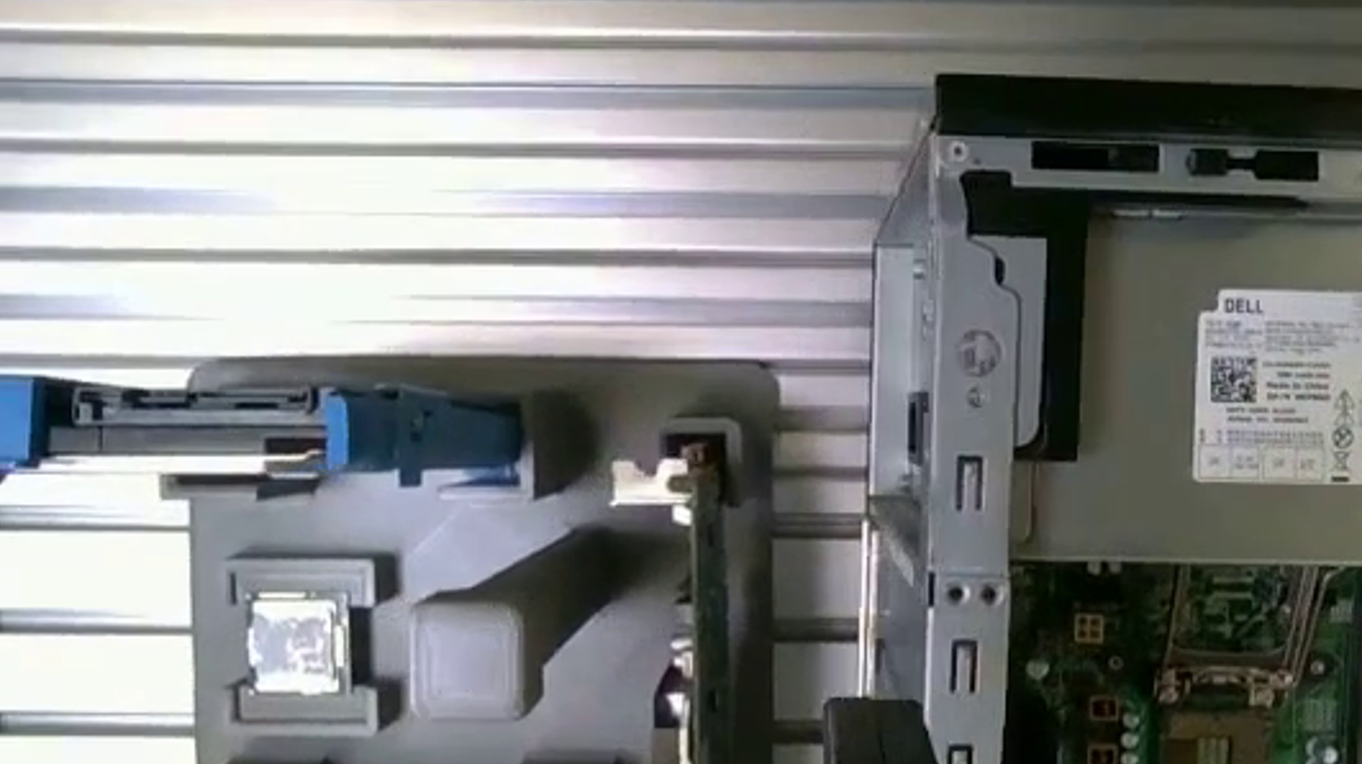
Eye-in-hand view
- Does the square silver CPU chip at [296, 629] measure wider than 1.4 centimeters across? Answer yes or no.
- yes
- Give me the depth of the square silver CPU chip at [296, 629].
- That's 14.2 inches.
